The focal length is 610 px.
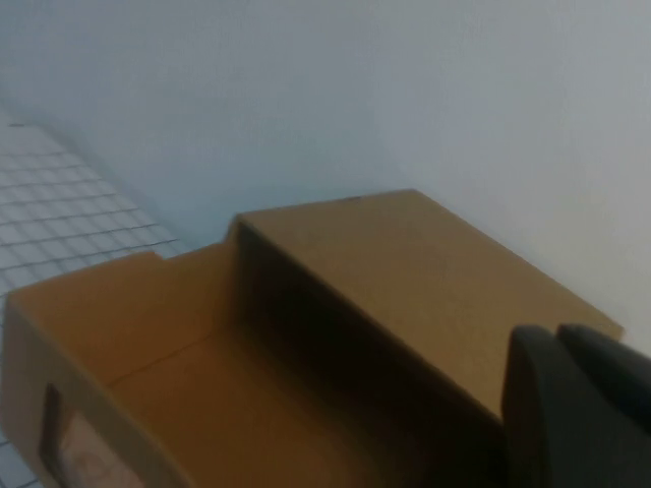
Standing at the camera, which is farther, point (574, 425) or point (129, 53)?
point (129, 53)

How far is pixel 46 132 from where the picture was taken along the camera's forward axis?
1040mm

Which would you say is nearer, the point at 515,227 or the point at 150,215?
the point at 515,227

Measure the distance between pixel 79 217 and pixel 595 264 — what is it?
0.667 m

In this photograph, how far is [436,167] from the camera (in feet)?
2.069

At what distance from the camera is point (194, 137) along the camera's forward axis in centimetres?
84.5

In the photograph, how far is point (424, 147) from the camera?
24.93 inches

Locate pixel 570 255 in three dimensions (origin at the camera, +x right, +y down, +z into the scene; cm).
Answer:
(23.6, 0.5, 57.9)

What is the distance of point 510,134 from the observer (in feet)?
1.891

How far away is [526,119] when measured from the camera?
1.849 ft

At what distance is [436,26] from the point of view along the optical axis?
1.933ft

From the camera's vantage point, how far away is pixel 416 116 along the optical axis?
628mm

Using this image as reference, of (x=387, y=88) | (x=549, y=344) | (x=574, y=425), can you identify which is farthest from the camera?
(x=387, y=88)

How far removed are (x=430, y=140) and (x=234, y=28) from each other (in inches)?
11.39

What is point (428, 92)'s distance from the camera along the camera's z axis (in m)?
0.613

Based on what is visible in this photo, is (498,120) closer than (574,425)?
No

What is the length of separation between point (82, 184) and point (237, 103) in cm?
32.8

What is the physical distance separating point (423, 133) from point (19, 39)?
2.420 feet

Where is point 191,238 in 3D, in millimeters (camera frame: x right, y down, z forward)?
(-184, -18, 897)

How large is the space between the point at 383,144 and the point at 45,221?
1.559ft

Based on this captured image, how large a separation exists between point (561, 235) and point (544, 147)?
8.4cm

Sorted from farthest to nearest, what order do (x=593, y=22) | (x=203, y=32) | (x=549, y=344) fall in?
1. (x=203, y=32)
2. (x=593, y=22)
3. (x=549, y=344)

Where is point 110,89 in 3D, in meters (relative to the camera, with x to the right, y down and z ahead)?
(-0.309, -0.240, 0.923)
